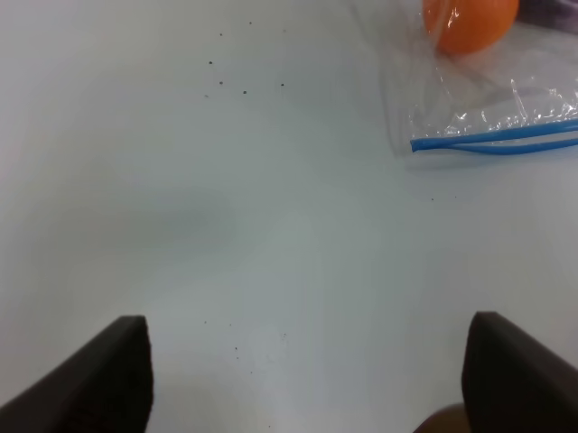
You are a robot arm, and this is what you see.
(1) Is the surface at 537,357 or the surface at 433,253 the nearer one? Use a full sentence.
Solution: Out of the surface at 537,357 and the surface at 433,253, closest to the camera is the surface at 537,357.
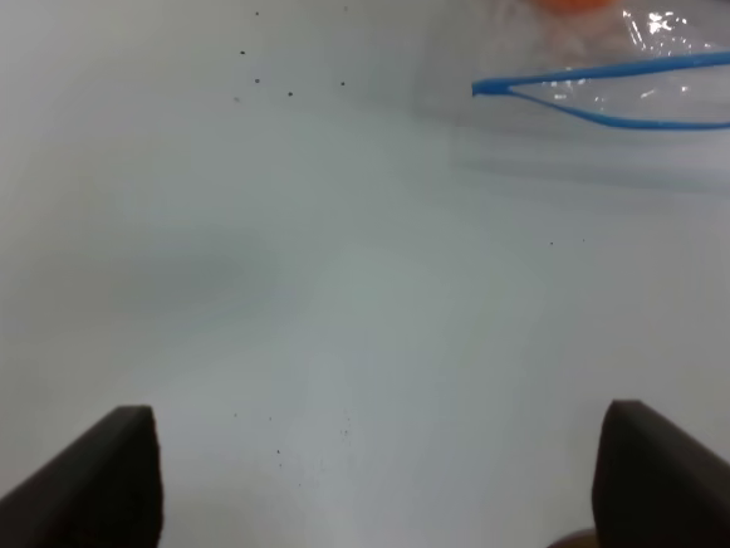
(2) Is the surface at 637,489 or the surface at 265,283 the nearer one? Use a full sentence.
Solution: Out of the surface at 637,489 and the surface at 265,283, closest to the camera is the surface at 637,489.
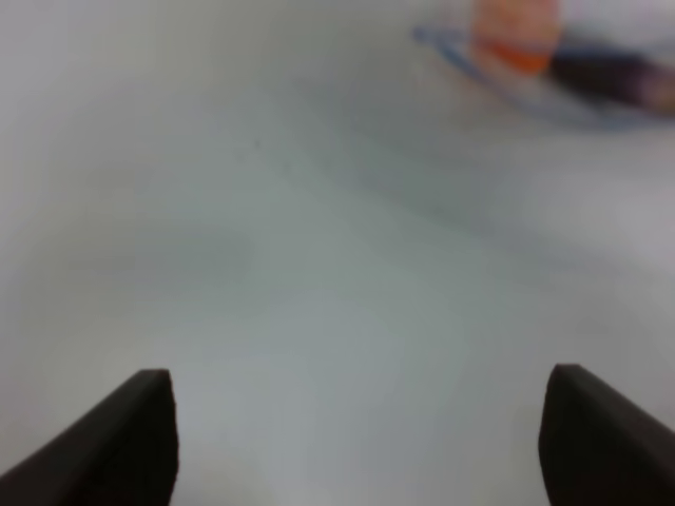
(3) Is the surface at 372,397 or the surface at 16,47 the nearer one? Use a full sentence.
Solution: Out of the surface at 372,397 and the surface at 16,47, closest to the camera is the surface at 372,397.
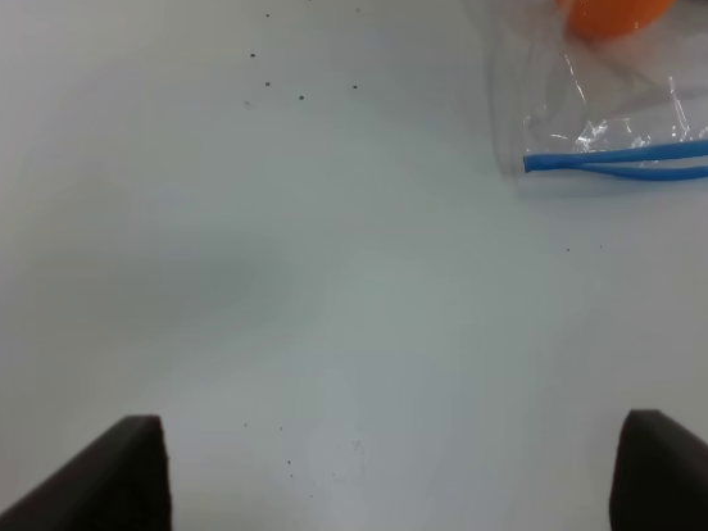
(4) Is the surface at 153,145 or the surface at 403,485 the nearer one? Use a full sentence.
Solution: Out of the surface at 153,145 and the surface at 403,485, closest to the camera is the surface at 403,485.
